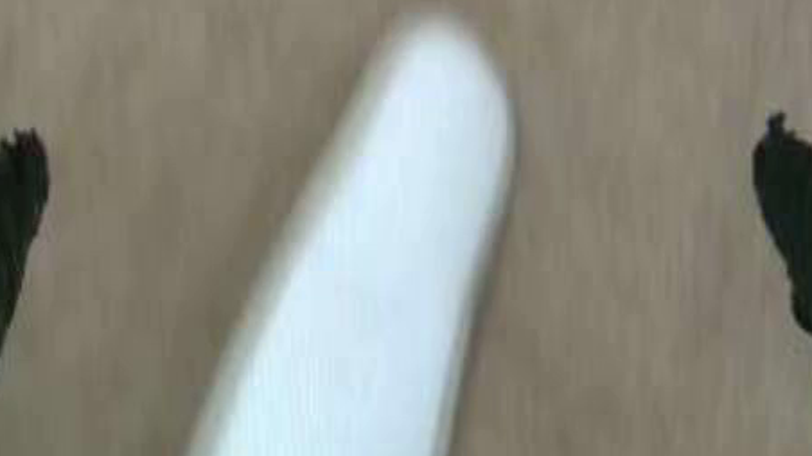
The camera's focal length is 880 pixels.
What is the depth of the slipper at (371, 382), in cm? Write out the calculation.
True size ≈ 9.8 cm
Opposite edges: (225, 350), (457, 402)
Apparent size = √((457 - 225)² + (402 - 350)²) = 238 px
Depth = focal length × true size / apparent size = 880 × 9.8 / 238 = 36.2 cm
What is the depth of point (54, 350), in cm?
41.0
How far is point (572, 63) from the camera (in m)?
0.427
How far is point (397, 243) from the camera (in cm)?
36.6
